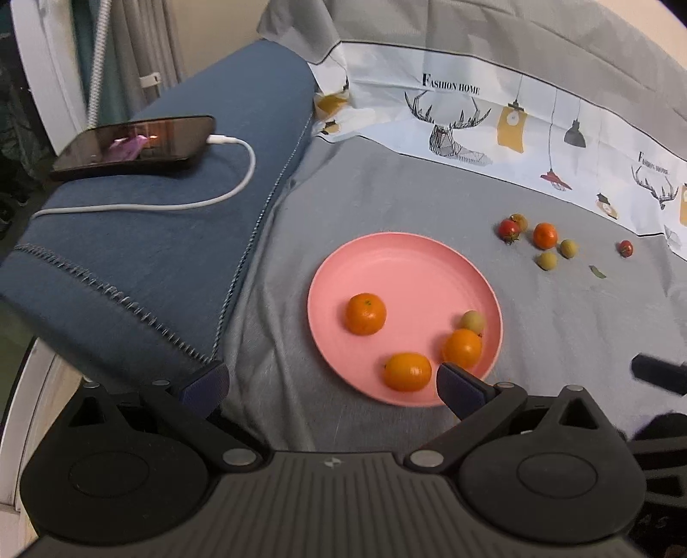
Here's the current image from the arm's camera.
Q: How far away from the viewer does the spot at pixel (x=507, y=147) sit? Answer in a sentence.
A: Looking through the camera, the spot at pixel (x=507, y=147) is about 552 mm away.
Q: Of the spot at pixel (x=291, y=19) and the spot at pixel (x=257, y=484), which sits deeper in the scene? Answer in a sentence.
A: Comparing the spot at pixel (x=291, y=19) with the spot at pixel (x=257, y=484), the object at greater depth is the spot at pixel (x=291, y=19).
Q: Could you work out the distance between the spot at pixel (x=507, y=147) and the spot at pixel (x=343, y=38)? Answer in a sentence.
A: The actual distance between the spot at pixel (x=507, y=147) and the spot at pixel (x=343, y=38) is close to 401 mm.
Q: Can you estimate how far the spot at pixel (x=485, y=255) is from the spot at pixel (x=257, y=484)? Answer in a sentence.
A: Taking depth into account, the spot at pixel (x=257, y=484) and the spot at pixel (x=485, y=255) are 410 mm apart.
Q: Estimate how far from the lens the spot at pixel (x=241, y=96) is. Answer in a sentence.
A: Seen from the camera, the spot at pixel (x=241, y=96) lies at a depth of 331 mm.
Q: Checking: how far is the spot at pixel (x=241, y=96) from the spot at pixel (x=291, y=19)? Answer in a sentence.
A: The distance separating the spot at pixel (x=241, y=96) and the spot at pixel (x=291, y=19) is roughly 344 mm.
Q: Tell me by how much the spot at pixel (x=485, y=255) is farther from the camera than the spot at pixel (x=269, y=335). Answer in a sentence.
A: From the viewpoint, the spot at pixel (x=485, y=255) is farther than the spot at pixel (x=269, y=335) by approximately 109 mm.
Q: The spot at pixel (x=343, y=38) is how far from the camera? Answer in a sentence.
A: Seen from the camera, the spot at pixel (x=343, y=38) lies at a depth of 490 mm.
